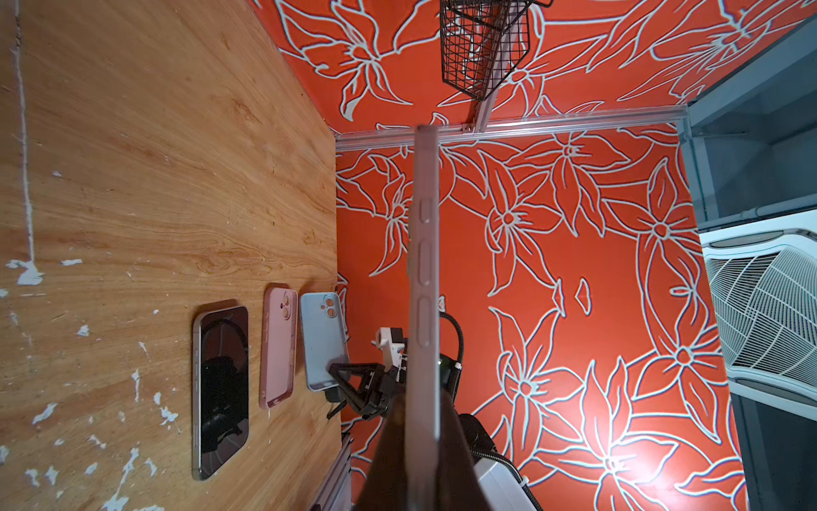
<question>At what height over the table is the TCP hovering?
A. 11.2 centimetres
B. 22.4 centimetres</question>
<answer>B.</answer>
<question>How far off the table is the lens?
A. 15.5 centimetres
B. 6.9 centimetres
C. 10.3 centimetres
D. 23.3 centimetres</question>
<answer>D.</answer>
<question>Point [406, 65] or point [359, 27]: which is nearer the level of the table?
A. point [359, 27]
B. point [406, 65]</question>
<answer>A.</answer>
